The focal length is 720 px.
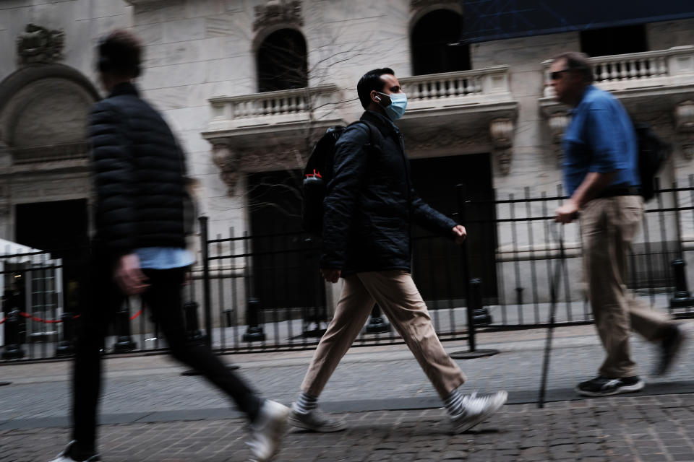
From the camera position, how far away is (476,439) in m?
3.54

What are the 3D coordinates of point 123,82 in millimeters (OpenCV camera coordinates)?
(-1048, -696, 3371)

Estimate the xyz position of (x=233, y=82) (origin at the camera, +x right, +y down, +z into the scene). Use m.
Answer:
(-2.84, -3.73, 18.05)

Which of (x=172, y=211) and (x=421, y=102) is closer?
(x=172, y=211)

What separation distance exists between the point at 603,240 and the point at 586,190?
1.08 ft

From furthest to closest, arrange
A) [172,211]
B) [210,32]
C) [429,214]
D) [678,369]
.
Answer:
[210,32], [678,369], [429,214], [172,211]

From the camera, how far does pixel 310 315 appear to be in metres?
12.7

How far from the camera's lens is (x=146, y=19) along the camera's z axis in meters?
18.6

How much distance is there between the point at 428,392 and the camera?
198 inches

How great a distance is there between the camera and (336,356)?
407 cm

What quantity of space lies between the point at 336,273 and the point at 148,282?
3.12 ft

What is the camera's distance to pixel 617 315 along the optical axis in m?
4.25

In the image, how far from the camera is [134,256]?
3062 millimetres

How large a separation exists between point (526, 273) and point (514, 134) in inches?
129

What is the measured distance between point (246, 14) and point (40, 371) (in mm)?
11677

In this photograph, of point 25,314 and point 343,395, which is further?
point 25,314

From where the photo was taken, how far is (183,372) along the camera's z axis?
24.8ft

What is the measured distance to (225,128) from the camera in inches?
672

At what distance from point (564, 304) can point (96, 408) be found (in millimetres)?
12562

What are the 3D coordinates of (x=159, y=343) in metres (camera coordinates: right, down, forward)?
(-2.96, 1.79, 11.37)

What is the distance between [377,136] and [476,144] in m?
13.3

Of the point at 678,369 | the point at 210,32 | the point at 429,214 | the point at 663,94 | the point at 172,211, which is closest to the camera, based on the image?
the point at 172,211
